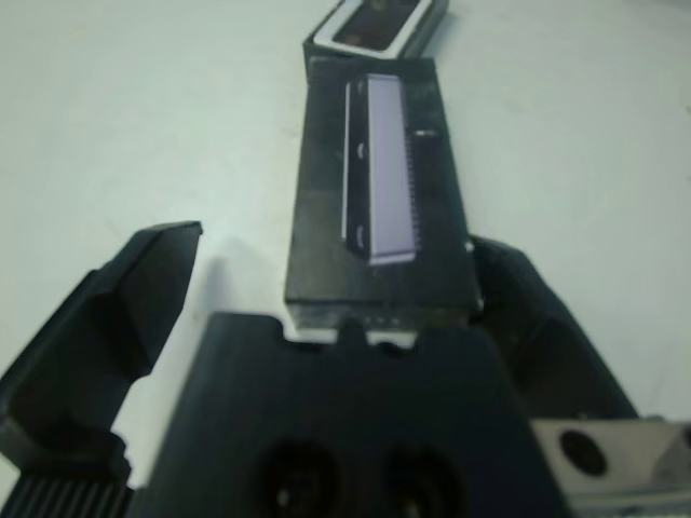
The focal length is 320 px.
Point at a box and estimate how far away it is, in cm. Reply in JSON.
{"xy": [392, 283], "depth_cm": 8.6}
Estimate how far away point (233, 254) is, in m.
0.12
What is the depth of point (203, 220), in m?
0.13
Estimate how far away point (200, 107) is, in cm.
16.3
